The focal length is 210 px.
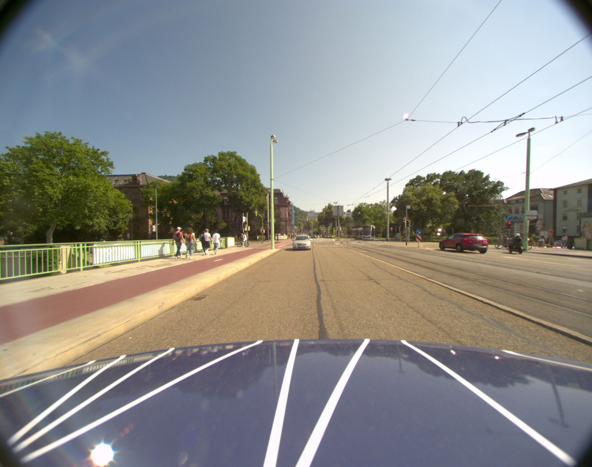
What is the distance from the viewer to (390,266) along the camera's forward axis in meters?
9.52

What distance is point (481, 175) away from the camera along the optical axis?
62066 millimetres

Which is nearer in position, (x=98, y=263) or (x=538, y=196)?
(x=98, y=263)

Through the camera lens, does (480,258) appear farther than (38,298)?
Yes

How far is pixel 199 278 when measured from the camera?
7251mm

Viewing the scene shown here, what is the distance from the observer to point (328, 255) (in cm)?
1526

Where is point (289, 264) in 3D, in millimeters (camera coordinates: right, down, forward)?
(-410, 1548, 11146)

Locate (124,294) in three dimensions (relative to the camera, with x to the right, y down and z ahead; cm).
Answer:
(-445, 150, 537)

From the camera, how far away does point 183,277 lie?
7384 mm

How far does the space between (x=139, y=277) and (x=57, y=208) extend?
34.1 meters

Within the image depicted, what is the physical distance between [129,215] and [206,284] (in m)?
57.2

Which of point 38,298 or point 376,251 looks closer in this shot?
point 38,298

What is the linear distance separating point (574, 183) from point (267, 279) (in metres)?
103

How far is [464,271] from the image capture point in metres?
8.08

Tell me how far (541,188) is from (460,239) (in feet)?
343

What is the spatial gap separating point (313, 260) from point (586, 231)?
4000 cm

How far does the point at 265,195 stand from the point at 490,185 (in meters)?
60.2

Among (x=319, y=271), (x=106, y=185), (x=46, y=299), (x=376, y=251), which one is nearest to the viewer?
(x=46, y=299)

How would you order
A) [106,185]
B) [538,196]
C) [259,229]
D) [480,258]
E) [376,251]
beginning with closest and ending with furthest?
[480,258] < [376,251] < [106,185] < [259,229] < [538,196]

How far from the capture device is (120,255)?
918 cm

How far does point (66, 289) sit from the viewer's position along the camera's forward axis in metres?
5.72

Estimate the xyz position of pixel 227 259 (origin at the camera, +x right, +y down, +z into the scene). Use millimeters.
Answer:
(-4054, 1411, 12161)

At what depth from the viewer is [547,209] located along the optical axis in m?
73.9
